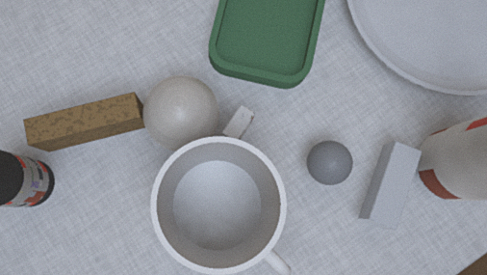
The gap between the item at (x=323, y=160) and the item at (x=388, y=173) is 2.5 centimeters.
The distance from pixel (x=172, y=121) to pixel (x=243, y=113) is 6.0 centimeters.
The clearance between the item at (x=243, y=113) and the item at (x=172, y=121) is 0.7 centimeters.
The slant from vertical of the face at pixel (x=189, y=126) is 54°.
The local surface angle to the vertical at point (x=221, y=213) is 90°.
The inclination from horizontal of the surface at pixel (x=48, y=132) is 1°.
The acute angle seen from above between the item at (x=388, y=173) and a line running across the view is 68°.
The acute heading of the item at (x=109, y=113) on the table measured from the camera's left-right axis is 15°.
